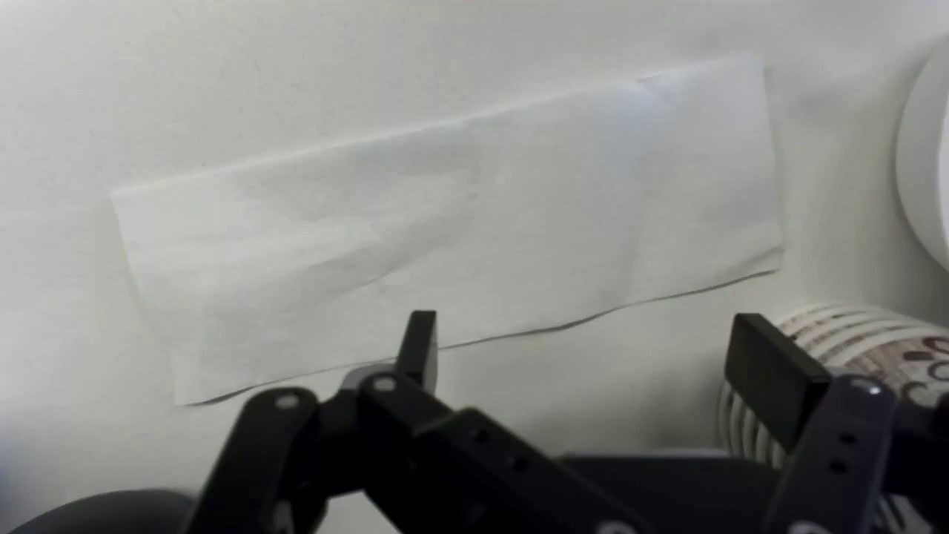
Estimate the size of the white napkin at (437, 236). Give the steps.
Real span ≈ 24.2 cm
Edges: (143, 301), (774, 162)
Span in pixels = √((774 - 143)² + (301 - 162)²) = 646 px
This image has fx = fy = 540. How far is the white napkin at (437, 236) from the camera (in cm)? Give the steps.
Depth = focal length · real span / span in pixels = 540 · 24.2 / 646 = 20.2 cm
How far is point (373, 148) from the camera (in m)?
0.196
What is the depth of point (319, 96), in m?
0.192
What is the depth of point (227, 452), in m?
0.093
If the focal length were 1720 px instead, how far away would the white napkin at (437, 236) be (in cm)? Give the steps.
Depth = focal length · real span / span in pixels = 1720 · 24.2 / 646 = 64.4 cm
